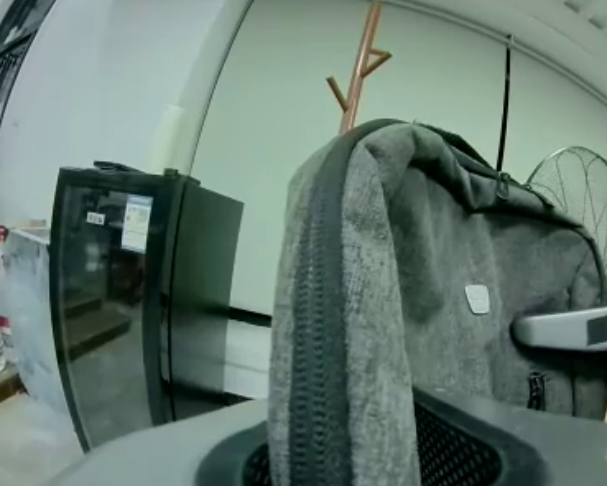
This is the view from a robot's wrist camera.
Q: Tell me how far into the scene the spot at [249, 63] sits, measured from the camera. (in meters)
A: 1.4 m.
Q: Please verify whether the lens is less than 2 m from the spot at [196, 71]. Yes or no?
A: Yes.
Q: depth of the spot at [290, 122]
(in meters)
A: 1.3 m.
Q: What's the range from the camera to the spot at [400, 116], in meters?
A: 1.2 m.
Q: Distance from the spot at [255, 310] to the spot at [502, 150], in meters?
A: 1.7 m.
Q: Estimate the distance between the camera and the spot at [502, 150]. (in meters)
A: 1.1 m.
